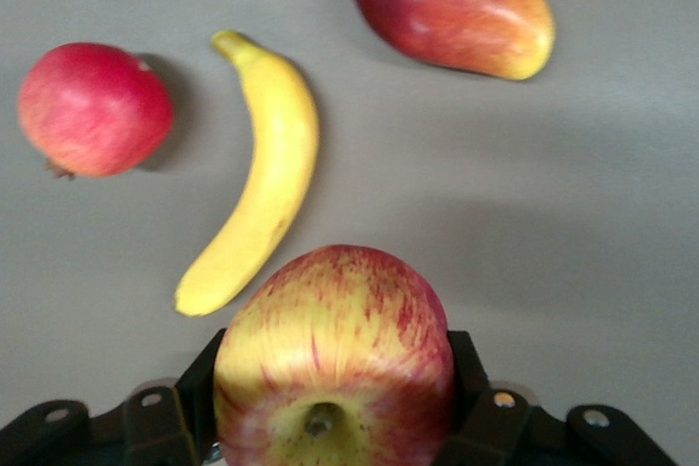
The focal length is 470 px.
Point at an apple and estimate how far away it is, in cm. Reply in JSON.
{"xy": [335, 376], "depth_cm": 10.9}
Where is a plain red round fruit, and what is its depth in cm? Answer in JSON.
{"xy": [94, 105], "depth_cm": 25.1}
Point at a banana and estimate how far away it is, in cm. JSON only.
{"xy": [278, 98], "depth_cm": 27.8}
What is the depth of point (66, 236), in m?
0.34
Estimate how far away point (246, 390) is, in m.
0.11
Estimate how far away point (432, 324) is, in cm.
12.5
